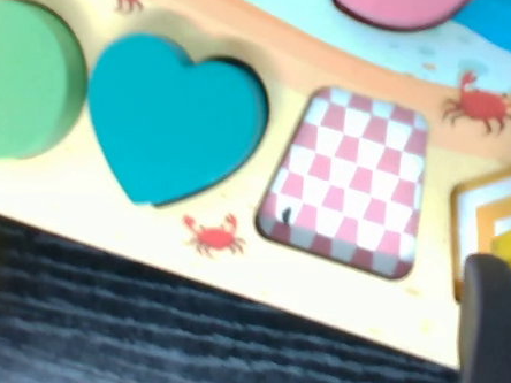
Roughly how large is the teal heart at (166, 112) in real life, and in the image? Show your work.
Physical span ≈ 2.4 cm
Edge pixels: (98, 140), (256, 76)
Apparent span = √((256 - 98)² + (140 - 76)²) = 170 px
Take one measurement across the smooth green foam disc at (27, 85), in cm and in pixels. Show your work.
Physical span ≈ 2.1 cm
Edge pixels: (27, 2), (27, 156)
Apparent span = 156 - 2 = 154 px
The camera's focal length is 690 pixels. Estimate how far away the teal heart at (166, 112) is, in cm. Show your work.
Distance = focal length · physical span / apparent span = 690 · 2.4 / 170 = 9.7 cm
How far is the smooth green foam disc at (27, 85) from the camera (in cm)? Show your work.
Distance = focal length · physical span / apparent span = 690 · 2.1 / 154 = 9.4 cm
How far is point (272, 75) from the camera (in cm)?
9.8
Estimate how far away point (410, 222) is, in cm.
9.9
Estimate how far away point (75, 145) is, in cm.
10.1
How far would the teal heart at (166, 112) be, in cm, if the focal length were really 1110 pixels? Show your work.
Distance = focal length · physical span / apparent span = 1110 · 2.4 / 170 = 15.7 cm
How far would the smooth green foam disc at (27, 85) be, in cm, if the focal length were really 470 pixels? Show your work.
Distance = focal length · physical span / apparent span = 470 · 2.1 / 154 = 6.4 cm
